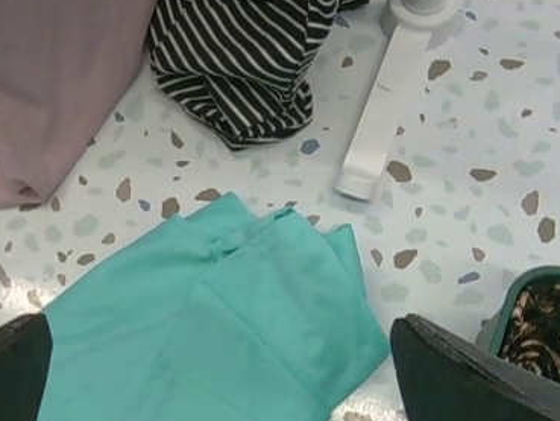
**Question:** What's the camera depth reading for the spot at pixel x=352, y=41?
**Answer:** Approximately 522 millimeters.

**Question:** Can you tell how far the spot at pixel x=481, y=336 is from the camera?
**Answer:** Approximately 391 millimeters.

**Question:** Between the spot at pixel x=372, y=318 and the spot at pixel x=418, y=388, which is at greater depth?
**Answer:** The spot at pixel x=372, y=318.

